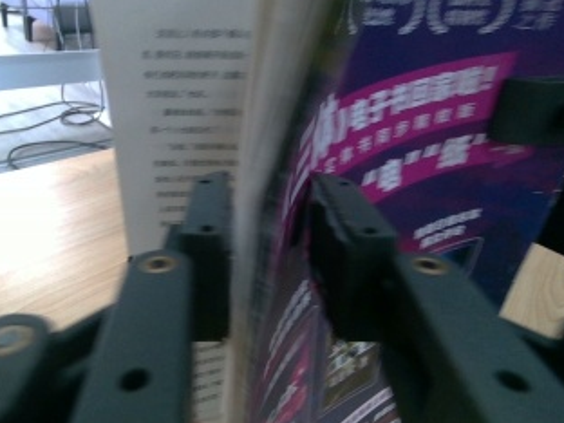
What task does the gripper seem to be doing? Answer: It seems to be gripping a book by its edge or cover.
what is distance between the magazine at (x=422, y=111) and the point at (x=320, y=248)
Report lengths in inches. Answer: About 3.0 inches.
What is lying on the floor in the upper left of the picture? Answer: a dark cable
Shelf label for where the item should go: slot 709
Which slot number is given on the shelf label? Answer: 709
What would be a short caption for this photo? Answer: Robot gripper at a purple-covered book
